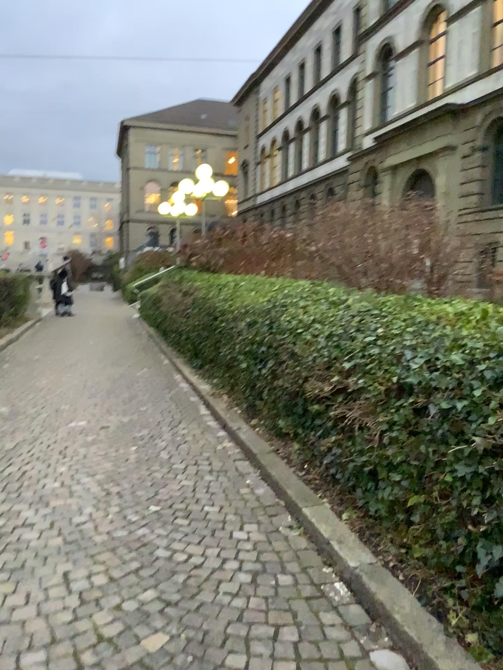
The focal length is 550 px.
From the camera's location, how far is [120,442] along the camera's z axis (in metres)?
4.59

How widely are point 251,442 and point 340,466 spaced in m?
1.26

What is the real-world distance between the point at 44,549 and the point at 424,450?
2.01m

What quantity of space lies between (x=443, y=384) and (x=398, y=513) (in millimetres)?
697

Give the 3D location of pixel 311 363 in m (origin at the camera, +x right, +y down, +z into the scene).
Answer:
(0.47, 0.27, 4.21)

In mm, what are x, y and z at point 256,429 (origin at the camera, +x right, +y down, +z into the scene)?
(54, 874, 4766)

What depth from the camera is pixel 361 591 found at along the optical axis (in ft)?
8.11

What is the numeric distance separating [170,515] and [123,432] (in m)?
1.66

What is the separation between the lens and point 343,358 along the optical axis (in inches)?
144

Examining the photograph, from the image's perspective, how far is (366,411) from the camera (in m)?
3.32

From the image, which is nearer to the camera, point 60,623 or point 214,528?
point 60,623

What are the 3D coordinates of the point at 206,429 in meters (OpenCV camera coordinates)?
(-0.39, 0.90, 4.93)

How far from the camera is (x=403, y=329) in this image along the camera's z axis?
3297mm

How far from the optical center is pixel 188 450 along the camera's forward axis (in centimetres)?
444

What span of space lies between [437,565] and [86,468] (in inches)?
103

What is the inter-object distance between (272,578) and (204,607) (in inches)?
15.1

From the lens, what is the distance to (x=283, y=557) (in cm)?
283

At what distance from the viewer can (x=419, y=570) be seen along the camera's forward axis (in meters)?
2.46

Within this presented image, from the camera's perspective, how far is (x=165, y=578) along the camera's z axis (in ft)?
8.63
